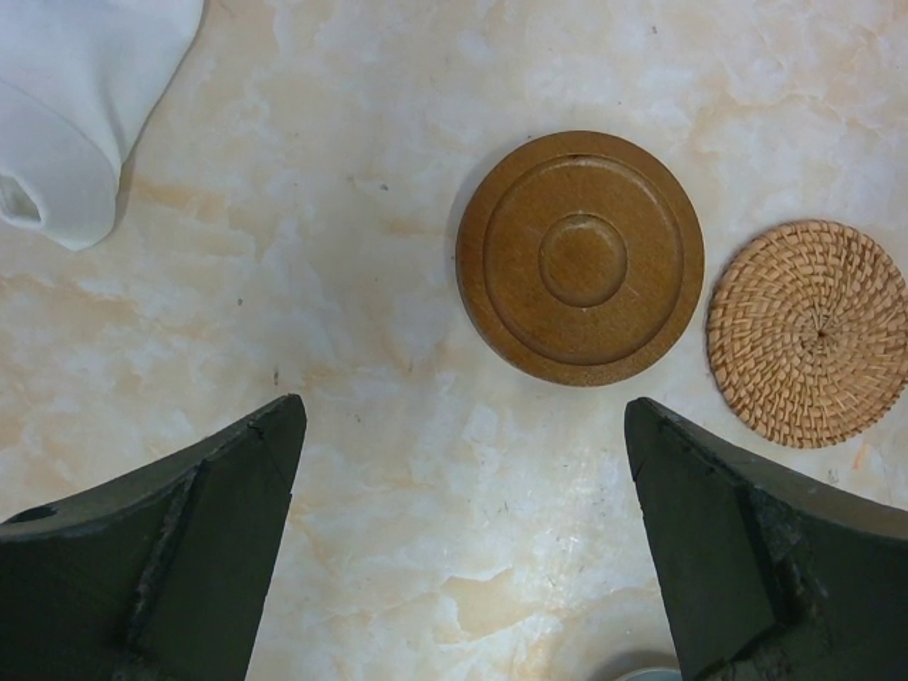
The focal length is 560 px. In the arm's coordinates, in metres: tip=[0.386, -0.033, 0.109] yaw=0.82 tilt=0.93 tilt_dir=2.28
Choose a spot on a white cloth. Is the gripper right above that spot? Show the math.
White cloth: pixel (71, 100)
Going straight down, the gripper lands at: (438, 396)
Error right in the image ≈ -0.135 m
Error up in the image ≈ 0.111 m
Image right, in the arm's axes = (cos(yaw), sin(yaw)) = (cos(0.82), sin(0.82)) = (0.682, 0.731)
Image up, in the arm's axes = (-sin(yaw), cos(yaw)) = (-0.731, 0.682)
Move = error right * image right + error up * image up = -0.135 * (0.682, 0.731) + 0.111 * (-0.731, 0.682) = (-0.173, -0.023) m
Target = tip + move = (0.386, -0.033) + (-0.173, -0.023) = (0.213, -0.056) m
Distance to move = sqrt((-0.173)^2 + (-0.023)^2) = 0.175 m
Lined up (within 0.02 m)? 0.175 >= 0.02, so no
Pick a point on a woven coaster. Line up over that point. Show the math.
Woven coaster: pixel (806, 332)
Going straight down, the gripper lands at: (438, 396)
Error right in the image ≈ 0.172 m
Error up in the image ≈ 0.028 m
Image right, in the arm's axes = (cos(yaw), sin(yaw)) = (cos(0.82), sin(0.82)) = (0.682, 0.731)
Image up, in the arm's axes = (-sin(yaw), cos(yaw)) = (-0.731, 0.682)
Move = error right * image right + error up * image up = 0.172 * (0.682, 0.731) + 0.028 * (-0.731, 0.682) = (0.097, 0.145) m
Target = tip + move = (0.386, -0.033) + (0.097, 0.145) = (0.483, 0.112) m
Distance to move = sqrt(0.097^2 + 0.145^2) = 0.174 m
Lined up to begin with (within 0.02 m)? 0.174 >= 0.02, so no
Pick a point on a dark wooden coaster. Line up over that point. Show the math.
Dark wooden coaster: pixel (582, 258)
Going straight down, the gripper lands at: (438, 396)
Error right in the image ≈ 0.062 m
Error up in the image ≈ 0.059 m
Image right, in the arm's axes = (cos(yaw), sin(yaw)) = (cos(0.82), sin(0.82)) = (0.682, 0.731)
Image up, in the arm's axes = (-sin(yaw), cos(yaw)) = (-0.731, 0.682)
Move = error right * image right + error up * image up = 0.062 * (0.682, 0.731) + 0.059 * (-0.731, 0.682) = (-0.001, 0.086) m
Target = tip + move = (0.386, -0.033) + (-0.001, 0.086) = (0.385, 0.053) m
Distance to move = sqrt((-0.001)^2 + 0.086^2) = 0.086 m
Lined up to begin with (within 0.02 m)? 0.086 >= 0.02, so no
